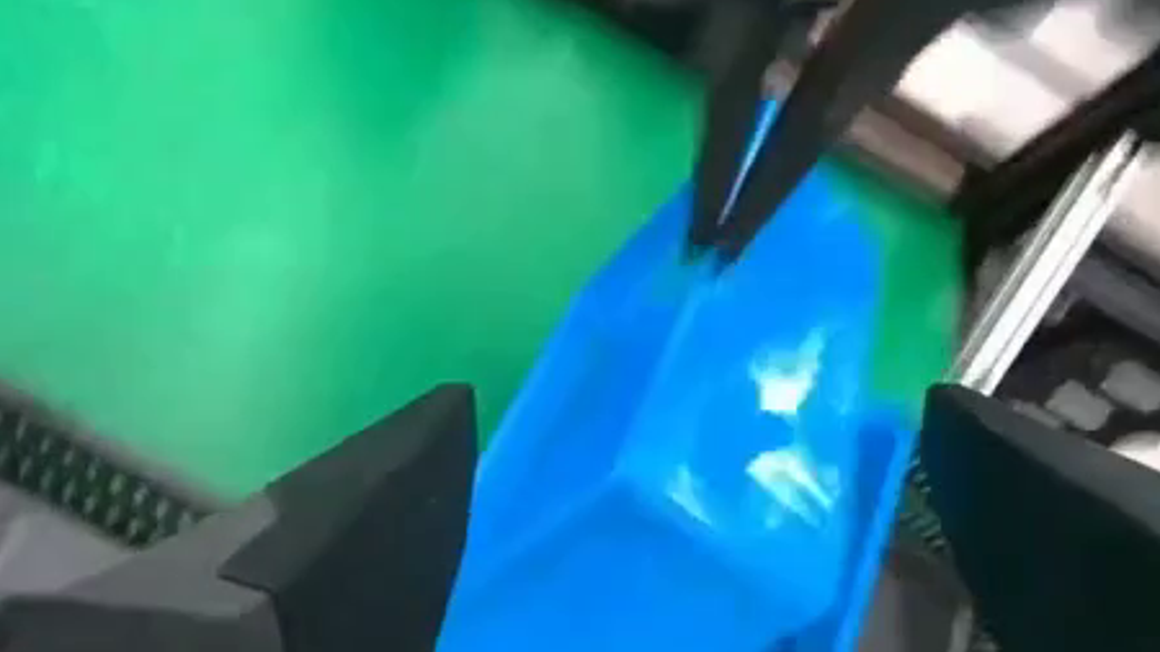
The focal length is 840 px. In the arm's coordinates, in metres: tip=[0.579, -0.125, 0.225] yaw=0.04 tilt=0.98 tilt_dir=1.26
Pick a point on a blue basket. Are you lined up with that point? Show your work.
Blue basket: at (666, 532)
Where the gripper would land if lowered straight down: (359, 645)
Offset right in the picture ≈ 0.022 m
Offset up in the picture ≈ 0.000 m
Picture right, in the arm's axes = (cos(yaw), sin(yaw)) = (cos(0.04), sin(0.04)) = (0.999, 0.040)
Picture up, in the arm's axes = (-sin(yaw), cos(yaw)) = (-0.040, 0.999)
Move = offset right × picture right + offset up × picture up = 0.022 × (0.999, 0.040) + 0.000 × (-0.040, 0.999) = (0.022, 0.001) m
New position = tip + move = (0.579, -0.125) + (0.022, 0.001) = (0.601, -0.124) m
Distance to move = √(0.022² + 0.001²) = 0.022 m
Lined up (within 0.02 m)? 0.022 ≥ 0.02, so no
